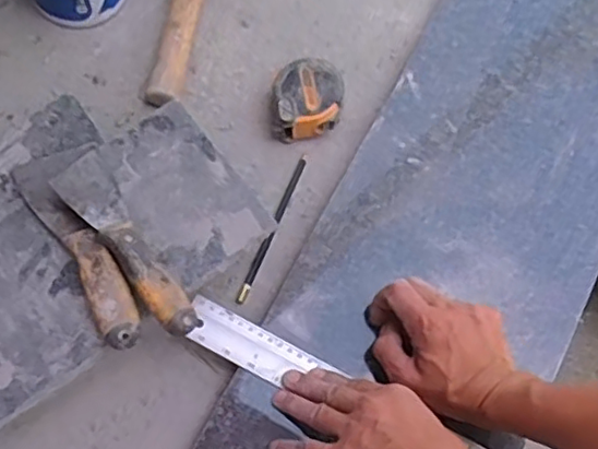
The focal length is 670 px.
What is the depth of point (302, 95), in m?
0.643
